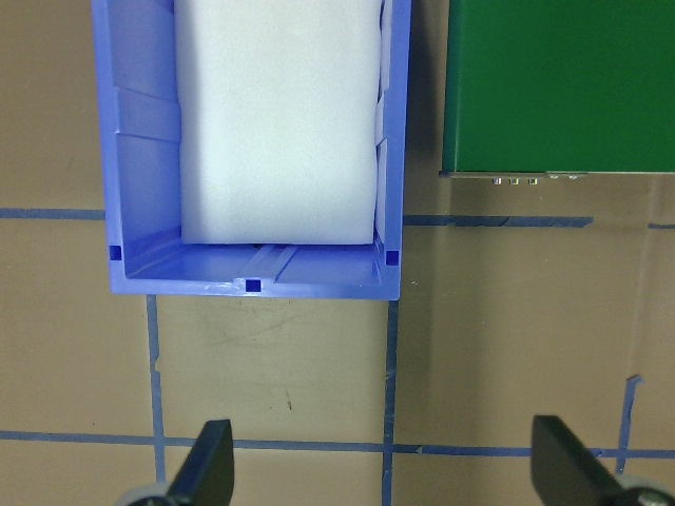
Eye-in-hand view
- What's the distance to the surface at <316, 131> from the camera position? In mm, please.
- 417 millimetres
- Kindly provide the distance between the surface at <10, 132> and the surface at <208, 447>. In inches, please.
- 18.6 inches
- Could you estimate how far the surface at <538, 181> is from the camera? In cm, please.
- 45.0 centimetres
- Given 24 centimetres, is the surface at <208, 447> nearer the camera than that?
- Yes
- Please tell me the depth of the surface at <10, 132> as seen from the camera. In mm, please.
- 464 millimetres
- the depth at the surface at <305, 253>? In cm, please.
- 42.2 centimetres
